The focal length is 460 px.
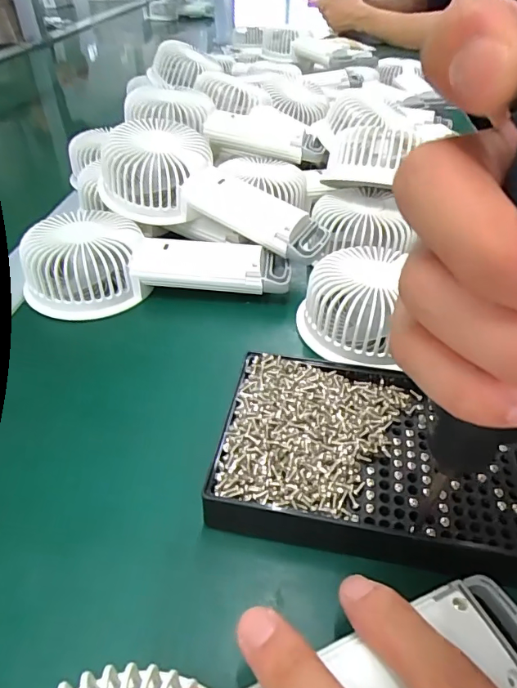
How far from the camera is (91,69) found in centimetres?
150.9

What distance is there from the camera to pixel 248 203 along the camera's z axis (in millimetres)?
322

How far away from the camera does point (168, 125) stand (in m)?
0.353

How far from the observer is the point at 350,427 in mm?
217

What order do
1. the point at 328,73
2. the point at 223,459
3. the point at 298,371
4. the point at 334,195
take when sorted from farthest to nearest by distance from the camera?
the point at 328,73 → the point at 334,195 → the point at 298,371 → the point at 223,459

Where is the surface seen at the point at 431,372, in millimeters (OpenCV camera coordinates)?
(45, 7, 120)

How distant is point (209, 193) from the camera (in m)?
0.320

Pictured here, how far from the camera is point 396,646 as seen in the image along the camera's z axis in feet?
0.430

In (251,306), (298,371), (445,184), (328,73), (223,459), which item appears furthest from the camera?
(328,73)

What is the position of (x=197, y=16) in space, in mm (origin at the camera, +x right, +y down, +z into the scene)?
(-168, -901, 1258)

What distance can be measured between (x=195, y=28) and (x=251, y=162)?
1.162 metres

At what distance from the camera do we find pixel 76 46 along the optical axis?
1.416m

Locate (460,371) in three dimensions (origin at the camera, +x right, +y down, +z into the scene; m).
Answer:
(0.051, 0.007, 0.115)

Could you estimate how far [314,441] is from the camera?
0.207 metres

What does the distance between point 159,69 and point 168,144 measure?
253 millimetres

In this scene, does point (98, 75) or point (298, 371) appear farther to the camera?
point (98, 75)

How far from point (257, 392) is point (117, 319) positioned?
12.9 cm

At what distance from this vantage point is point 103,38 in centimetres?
142.4

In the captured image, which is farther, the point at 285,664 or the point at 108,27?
the point at 108,27

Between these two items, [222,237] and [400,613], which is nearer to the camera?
[400,613]

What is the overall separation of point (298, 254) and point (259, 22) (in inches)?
89.36

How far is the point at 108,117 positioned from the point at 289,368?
5.950 feet

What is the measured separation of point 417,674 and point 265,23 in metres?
2.489
